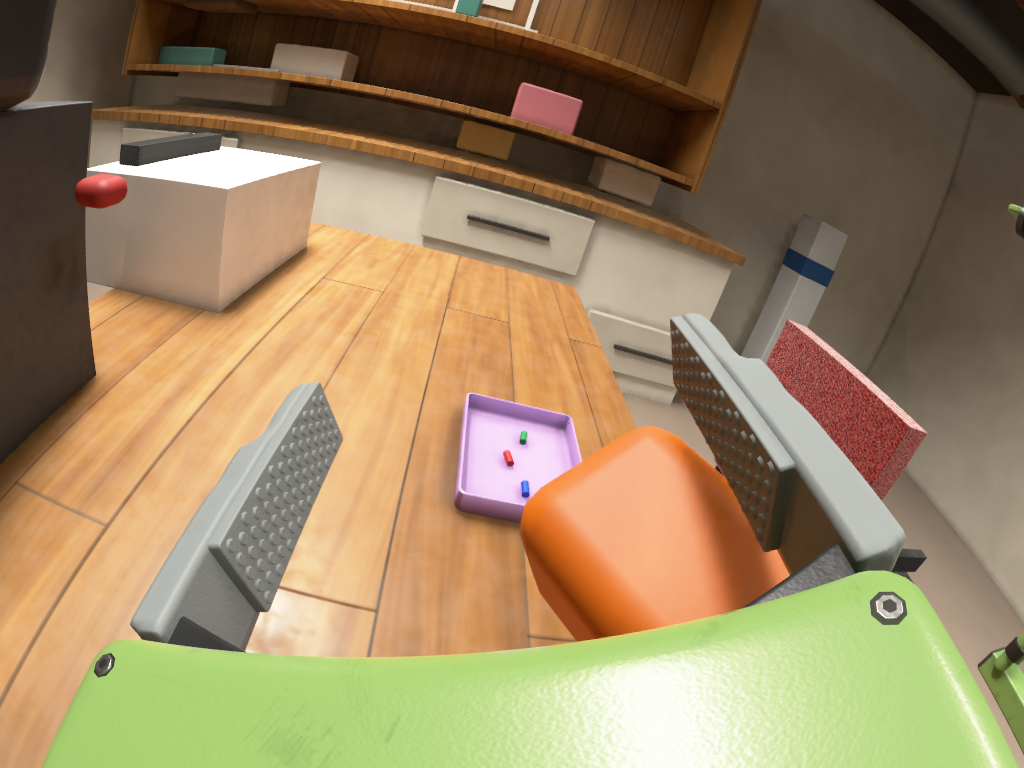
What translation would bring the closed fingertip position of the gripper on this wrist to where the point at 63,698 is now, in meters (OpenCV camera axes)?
(-0.329, 0.235, 0.067)

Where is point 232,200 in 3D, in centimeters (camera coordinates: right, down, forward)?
(-45.3, -29.8, 69.2)

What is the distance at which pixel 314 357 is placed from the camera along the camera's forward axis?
2.418ft

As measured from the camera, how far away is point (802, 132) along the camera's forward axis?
2.815 metres

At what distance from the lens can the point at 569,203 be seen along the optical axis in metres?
2.201

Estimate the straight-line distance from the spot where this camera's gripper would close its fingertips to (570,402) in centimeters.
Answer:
71.2

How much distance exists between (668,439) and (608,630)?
59 mm

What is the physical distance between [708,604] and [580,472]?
2.07 inches

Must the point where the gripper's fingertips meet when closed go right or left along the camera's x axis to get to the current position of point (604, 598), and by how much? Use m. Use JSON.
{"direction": "right", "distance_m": 0.028}

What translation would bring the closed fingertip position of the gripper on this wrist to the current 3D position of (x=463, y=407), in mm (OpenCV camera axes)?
(-67, 35, 594)

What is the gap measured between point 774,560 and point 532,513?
2.63 inches

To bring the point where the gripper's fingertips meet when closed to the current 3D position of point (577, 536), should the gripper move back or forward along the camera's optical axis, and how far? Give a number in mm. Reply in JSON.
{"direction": "back", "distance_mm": 20}

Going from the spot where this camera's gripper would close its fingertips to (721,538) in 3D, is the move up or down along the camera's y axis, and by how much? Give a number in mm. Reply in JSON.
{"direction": "down", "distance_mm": 40}

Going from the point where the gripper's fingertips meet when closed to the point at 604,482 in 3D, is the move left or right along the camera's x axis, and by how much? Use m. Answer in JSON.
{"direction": "right", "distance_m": 0.030}

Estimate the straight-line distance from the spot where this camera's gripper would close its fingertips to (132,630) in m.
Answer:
0.391

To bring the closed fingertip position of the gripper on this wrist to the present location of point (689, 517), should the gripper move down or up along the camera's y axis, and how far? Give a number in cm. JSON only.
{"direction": "down", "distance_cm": 3.5}

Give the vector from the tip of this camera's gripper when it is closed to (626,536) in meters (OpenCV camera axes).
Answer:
(0.034, 0.040, -0.024)

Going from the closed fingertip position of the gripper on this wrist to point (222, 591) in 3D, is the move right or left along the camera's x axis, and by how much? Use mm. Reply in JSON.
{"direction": "left", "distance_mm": 55}

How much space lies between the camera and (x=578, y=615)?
4.77 inches

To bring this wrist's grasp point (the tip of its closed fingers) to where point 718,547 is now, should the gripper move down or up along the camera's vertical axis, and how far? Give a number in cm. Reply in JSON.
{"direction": "down", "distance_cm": 4.2}
